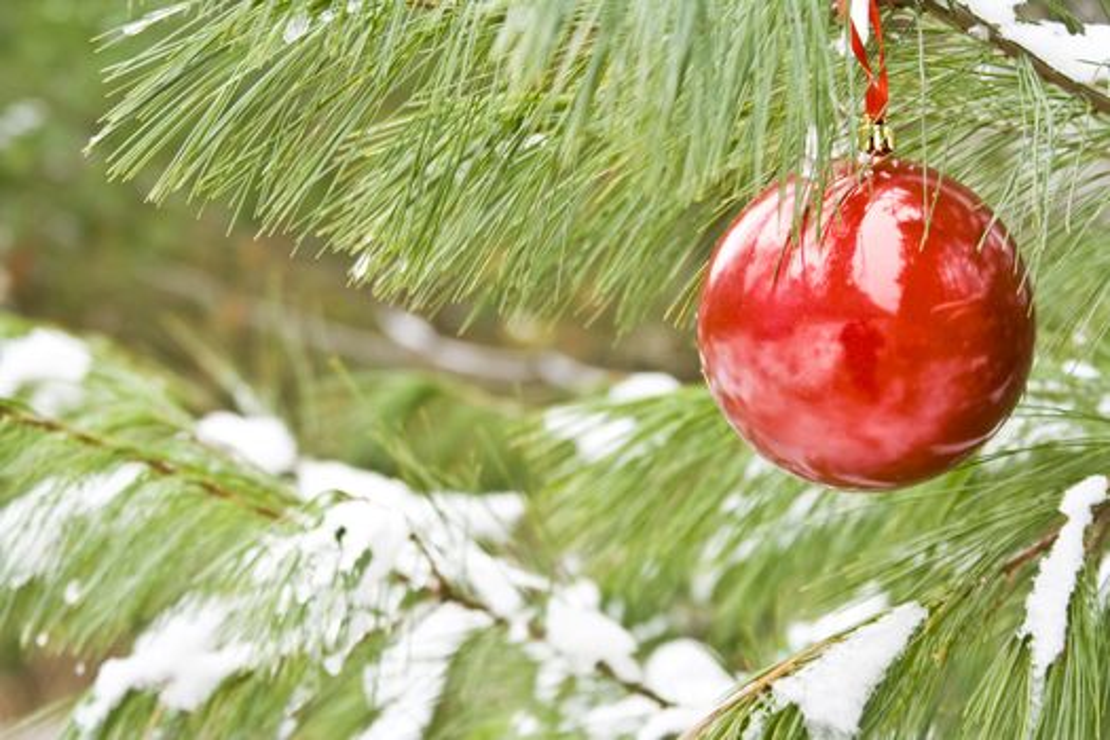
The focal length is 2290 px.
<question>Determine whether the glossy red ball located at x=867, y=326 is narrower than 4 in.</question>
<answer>Yes.</answer>
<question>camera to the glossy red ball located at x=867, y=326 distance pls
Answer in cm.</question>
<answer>57.3 cm.</answer>
